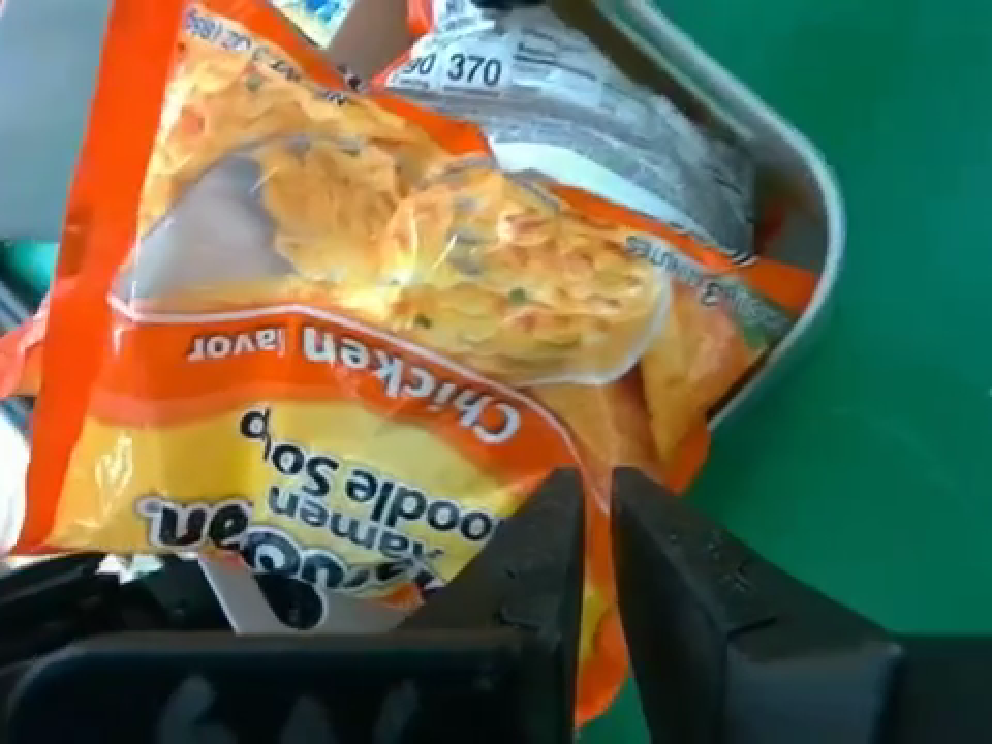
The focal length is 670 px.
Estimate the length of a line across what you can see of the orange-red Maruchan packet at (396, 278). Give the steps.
Physical size ≈ 8.8 cm
Edge pixels: (271, 568), (464, 122)
Size in the image = √((464 − 271)² + (568 − 122)²) = 486 px
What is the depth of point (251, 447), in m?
0.112
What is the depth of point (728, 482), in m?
0.210
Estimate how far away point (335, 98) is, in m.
0.119
